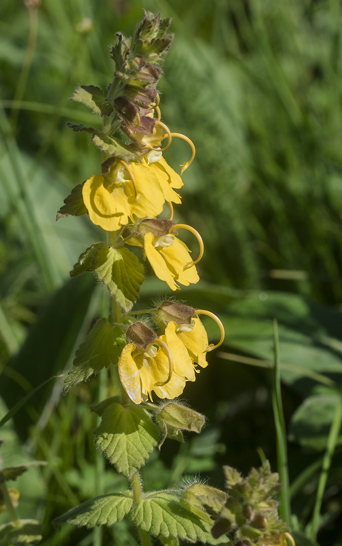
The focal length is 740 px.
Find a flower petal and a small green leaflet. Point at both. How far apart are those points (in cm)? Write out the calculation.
Flower petal: at (179, 352), depth ≈ 16.1 cm
Small green leaflet: at (97, 511), depth ≈ 16.6 cm
Difference across the image ≈ 4.0 cm
Depth difference = 16.6 − 16.1 = 0.5 cm
Distance = √(difference across the image² + depth difference²) = √(4.0² + 0.5²) = 4.0 cm
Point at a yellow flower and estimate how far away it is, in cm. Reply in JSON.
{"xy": [129, 193], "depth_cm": 15.8}
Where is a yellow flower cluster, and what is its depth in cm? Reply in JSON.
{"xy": [165, 256], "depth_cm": 16.5}
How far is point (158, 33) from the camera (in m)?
0.156
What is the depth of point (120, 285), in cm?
15.8
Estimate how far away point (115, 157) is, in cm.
15.6
